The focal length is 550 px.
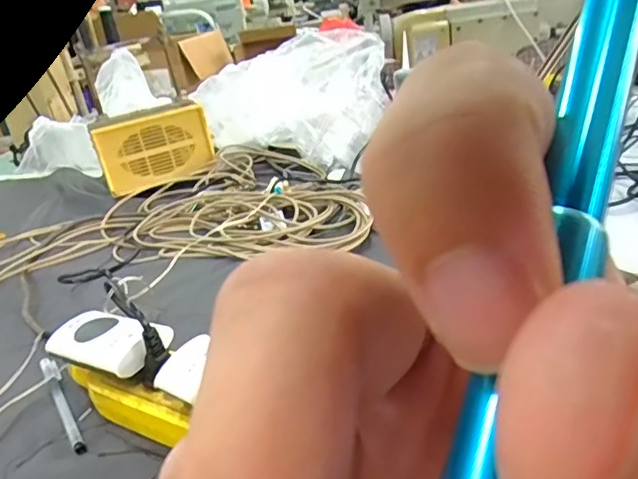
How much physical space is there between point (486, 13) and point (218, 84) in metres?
0.528

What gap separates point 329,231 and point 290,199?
0.278 ft

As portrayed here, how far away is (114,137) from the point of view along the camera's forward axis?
0.828 meters

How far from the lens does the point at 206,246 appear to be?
674mm

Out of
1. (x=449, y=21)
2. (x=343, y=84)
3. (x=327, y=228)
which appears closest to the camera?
(x=327, y=228)

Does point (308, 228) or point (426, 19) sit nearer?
point (308, 228)

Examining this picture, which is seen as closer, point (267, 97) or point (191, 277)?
point (191, 277)

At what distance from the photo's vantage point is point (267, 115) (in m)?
1.005

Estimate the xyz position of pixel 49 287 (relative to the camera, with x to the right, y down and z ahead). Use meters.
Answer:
(-0.325, 0.058, 0.659)

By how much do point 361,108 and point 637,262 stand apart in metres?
0.435

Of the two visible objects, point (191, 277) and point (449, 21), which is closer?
point (191, 277)

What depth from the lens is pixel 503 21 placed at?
111.2cm

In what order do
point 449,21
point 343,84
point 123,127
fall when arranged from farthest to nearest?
point 449,21 → point 343,84 → point 123,127

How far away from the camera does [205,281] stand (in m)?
0.665

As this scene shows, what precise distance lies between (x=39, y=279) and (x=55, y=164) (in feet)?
1.549

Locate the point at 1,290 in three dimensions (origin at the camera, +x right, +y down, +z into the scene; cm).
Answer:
(-38.1, 6.1, 65.4)

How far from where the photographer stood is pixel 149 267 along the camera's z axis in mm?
661

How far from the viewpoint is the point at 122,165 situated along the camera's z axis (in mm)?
861

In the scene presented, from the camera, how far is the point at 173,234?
2.386ft

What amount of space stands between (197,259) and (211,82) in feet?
1.436

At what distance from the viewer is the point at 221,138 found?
1.016 metres

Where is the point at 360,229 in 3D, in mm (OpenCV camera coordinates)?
(46, -12, 610)

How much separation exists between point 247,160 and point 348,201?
0.891 ft
